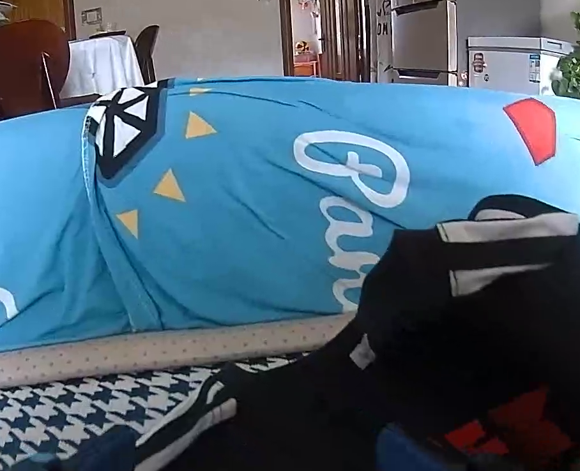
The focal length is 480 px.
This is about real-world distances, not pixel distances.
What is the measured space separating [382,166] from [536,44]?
1649 millimetres

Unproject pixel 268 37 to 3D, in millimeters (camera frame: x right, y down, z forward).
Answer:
(-162, -1735, 3887)

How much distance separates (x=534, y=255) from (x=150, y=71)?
2.035m

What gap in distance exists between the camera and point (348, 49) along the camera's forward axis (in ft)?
13.608

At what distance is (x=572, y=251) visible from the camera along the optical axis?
0.161m

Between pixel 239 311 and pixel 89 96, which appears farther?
pixel 89 96

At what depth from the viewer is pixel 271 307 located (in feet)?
1.079

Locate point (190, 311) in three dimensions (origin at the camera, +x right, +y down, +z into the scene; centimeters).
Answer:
(-6.8, 5.1, 31.6)

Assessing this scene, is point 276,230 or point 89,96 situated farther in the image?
point 89,96

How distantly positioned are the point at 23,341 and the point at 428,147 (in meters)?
0.331

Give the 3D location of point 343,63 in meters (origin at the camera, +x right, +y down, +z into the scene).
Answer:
(0.507, -1.637, 4.279)

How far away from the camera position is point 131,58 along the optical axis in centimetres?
169.8

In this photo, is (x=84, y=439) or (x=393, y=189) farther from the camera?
(x=393, y=189)

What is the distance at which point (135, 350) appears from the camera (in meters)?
0.296

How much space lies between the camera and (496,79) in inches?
73.03

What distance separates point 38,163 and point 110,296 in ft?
0.358

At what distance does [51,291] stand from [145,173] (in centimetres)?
10.4

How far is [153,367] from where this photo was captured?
0.952 ft

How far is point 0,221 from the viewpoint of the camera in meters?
0.292

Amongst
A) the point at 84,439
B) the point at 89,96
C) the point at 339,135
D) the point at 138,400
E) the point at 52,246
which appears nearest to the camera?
the point at 84,439

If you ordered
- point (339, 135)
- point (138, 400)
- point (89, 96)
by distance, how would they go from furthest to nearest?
point (89, 96)
point (339, 135)
point (138, 400)

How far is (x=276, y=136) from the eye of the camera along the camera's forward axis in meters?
0.327

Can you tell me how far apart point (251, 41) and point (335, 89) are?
3.850m
